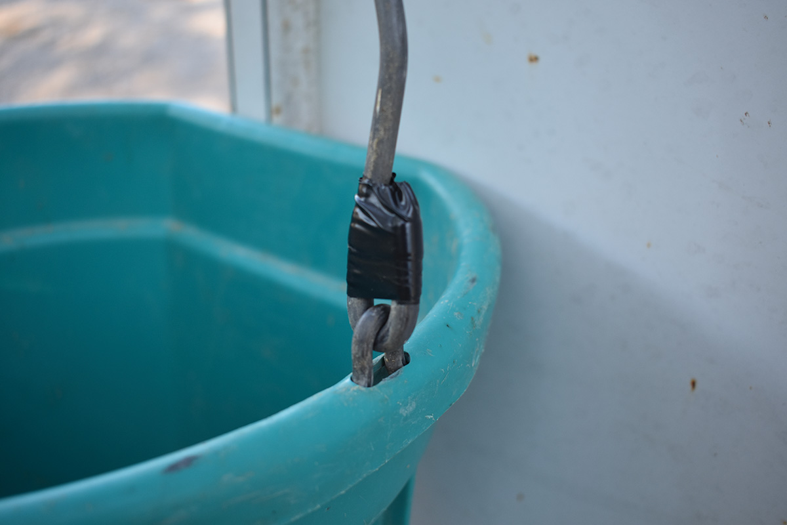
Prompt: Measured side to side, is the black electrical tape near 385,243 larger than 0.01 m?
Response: yes

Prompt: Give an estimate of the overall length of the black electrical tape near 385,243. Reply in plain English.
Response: The physical length of the black electrical tape near 385,243 comes to roughly 0.035 m.

